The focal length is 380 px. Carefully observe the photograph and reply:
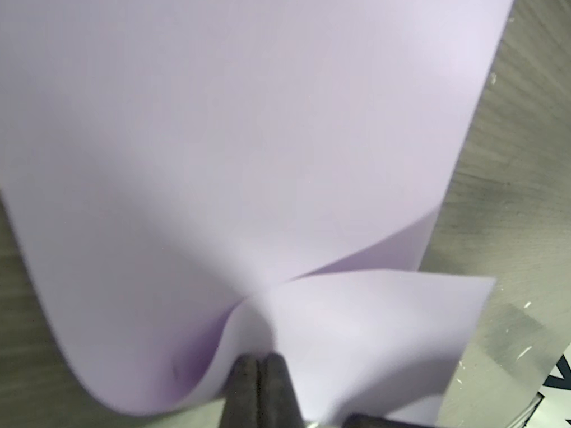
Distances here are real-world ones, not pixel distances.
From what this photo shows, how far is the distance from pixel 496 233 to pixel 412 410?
3.33 inches

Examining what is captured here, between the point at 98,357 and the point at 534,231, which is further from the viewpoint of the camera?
the point at 534,231

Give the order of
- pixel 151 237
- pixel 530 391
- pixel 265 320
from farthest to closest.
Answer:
pixel 530 391, pixel 265 320, pixel 151 237

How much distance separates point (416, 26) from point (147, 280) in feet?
0.223

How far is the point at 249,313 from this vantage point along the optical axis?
8.9 centimetres

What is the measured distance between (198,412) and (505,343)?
0.902ft

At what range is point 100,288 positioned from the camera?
0.061 metres

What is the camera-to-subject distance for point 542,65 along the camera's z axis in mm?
124

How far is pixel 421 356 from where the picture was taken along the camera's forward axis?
117 mm

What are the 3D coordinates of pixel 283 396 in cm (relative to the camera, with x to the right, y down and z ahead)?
(-0.1, 3.4, 8.1)

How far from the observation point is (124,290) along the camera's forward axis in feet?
0.212

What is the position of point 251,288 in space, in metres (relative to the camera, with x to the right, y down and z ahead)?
(-0.008, 0.015, 0.086)

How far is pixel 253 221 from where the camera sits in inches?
3.00

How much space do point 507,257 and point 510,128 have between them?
0.091 m

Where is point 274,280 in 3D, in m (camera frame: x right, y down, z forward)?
(-0.003, 0.014, 0.090)

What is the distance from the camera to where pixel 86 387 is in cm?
7.1

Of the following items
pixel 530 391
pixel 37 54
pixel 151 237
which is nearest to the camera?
pixel 37 54

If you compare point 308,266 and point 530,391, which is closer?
point 308,266

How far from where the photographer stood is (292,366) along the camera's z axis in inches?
4.34

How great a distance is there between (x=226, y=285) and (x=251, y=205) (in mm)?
18

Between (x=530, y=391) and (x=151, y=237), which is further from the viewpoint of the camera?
(x=530, y=391)

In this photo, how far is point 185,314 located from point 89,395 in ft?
0.073

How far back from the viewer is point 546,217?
0.688ft
